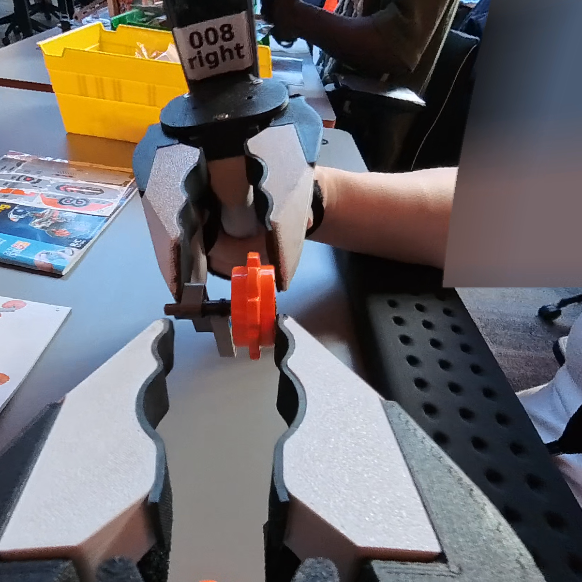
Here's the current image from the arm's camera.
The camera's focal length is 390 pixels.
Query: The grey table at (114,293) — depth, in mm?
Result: Approx. 311 mm
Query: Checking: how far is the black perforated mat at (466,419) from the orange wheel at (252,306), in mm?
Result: Approx. 200 mm
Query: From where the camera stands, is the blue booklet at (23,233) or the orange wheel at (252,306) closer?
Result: The orange wheel
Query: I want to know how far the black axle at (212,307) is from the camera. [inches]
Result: Approx. 5.6 in
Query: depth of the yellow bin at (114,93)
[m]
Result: Approx. 0.531 m
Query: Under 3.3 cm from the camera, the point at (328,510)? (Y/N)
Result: N
